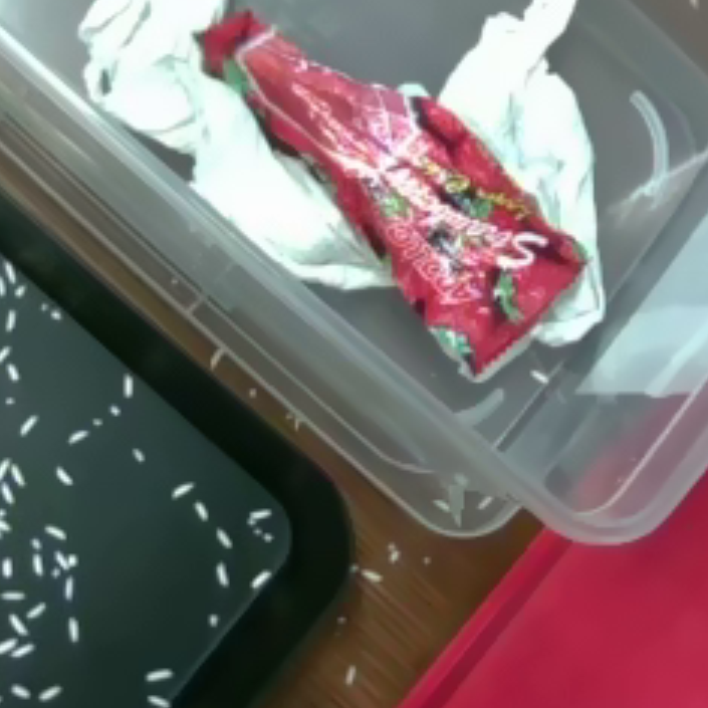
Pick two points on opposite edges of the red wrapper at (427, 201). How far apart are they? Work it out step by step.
Real size ≈ 12.5 cm
Edges: (278, 34), (538, 326)
Size in the image = √((538 - 278)² + (326 - 34)²) = 391 px
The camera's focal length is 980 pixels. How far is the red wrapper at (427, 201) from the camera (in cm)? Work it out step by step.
Distance = focal length × real size / size in the image = 980 × 12.5 / 391 = 31.3 cm
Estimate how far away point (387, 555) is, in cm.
30.5
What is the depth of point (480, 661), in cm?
30.2
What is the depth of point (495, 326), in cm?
29.2
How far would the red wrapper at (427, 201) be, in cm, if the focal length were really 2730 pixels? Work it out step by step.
Distance = focal length × real size / size in the image = 2730 × 12.5 / 391 = 87.3 cm
